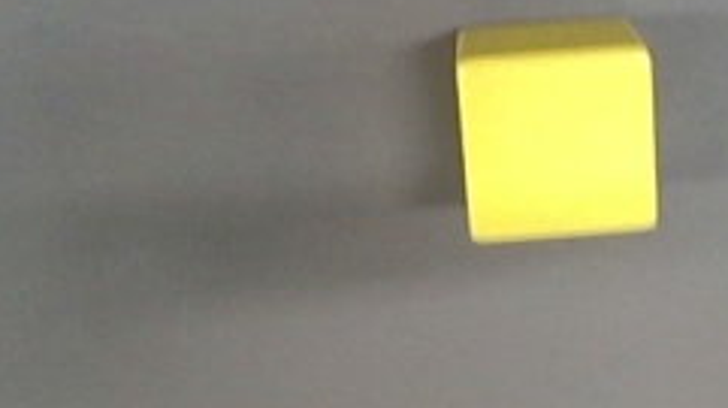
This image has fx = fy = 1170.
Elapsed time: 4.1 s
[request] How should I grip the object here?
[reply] Gently, by two opposite flat sides.
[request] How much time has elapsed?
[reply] The elapsed time is 4.1 s.
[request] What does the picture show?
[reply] The picture shows a yellow block with slightly rounded edges on a grey surface.
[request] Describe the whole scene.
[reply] A single bright yellow block sits on a plain grey surface, toward the upper right of the view. Soft, darker shadows fall across the surface around it and to its left. The rest of the surface is empty.
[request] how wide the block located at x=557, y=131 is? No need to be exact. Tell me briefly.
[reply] Roughly 5 centimetres.
